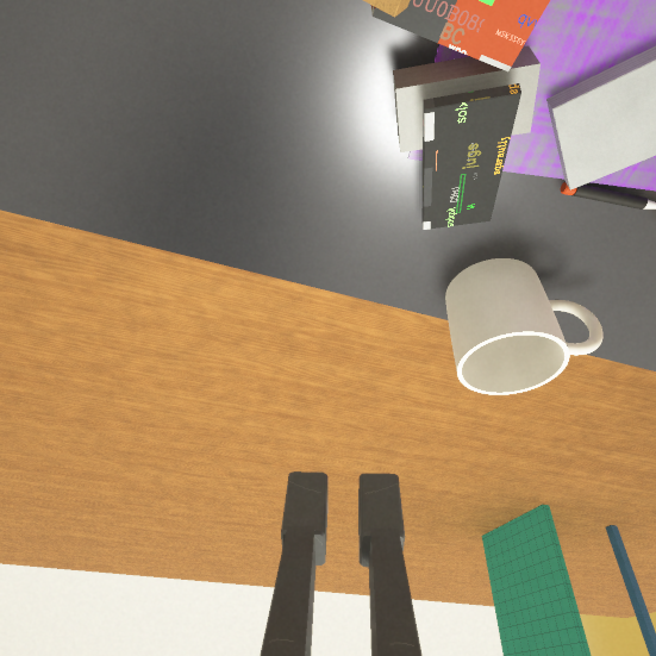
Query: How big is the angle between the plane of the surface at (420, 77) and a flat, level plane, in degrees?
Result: 90
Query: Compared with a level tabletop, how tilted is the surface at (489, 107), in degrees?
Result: 19
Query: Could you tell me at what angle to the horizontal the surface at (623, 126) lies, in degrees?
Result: 0
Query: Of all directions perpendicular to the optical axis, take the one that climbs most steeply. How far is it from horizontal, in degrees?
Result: 50
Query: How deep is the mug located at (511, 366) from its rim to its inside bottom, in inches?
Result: 3.0
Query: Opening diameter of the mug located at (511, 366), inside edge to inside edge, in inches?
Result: 3.1
